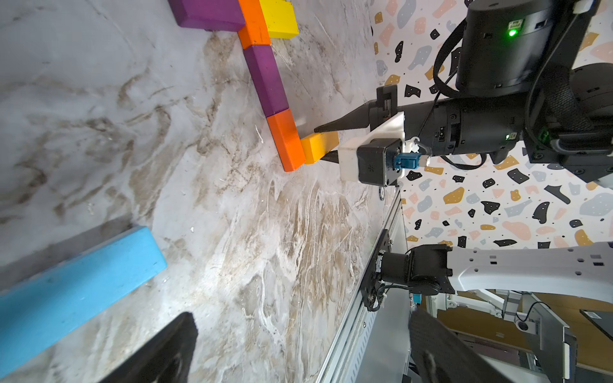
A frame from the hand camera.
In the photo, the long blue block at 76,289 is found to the left of the gripper.
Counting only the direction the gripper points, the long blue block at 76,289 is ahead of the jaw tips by 0.5 inches.
